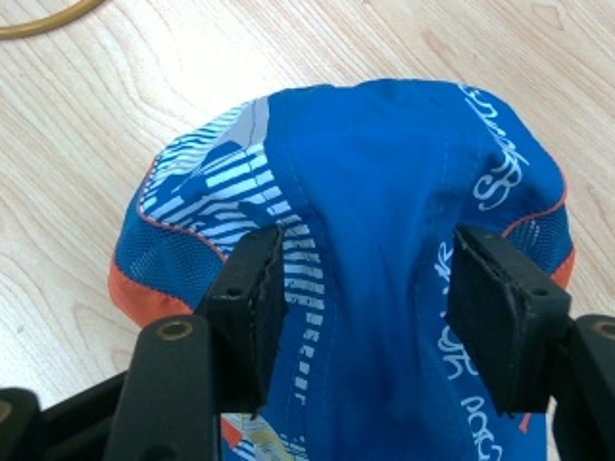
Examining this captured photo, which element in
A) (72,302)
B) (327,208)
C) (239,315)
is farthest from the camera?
(72,302)

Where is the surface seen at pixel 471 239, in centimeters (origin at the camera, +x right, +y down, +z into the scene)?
(3.6, 0.2, 9.0)

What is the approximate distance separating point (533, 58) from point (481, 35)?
30mm

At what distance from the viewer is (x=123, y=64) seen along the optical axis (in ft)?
0.715

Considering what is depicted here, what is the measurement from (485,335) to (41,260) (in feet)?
0.677

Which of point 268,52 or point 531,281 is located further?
point 268,52

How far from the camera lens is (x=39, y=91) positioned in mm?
218

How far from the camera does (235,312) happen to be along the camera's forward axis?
2.80 inches

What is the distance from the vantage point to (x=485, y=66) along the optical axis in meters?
0.215

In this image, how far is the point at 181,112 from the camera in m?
0.214

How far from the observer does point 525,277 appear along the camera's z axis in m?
0.074

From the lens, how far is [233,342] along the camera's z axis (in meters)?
0.072

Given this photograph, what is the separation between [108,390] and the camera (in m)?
0.067

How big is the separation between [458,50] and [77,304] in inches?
9.06

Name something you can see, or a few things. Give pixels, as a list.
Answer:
- blue cap (379, 181)

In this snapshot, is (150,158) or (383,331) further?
(150,158)

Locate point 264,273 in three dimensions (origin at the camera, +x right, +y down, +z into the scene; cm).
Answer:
(-0.8, 0.8, 8.0)

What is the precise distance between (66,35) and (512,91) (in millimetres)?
233
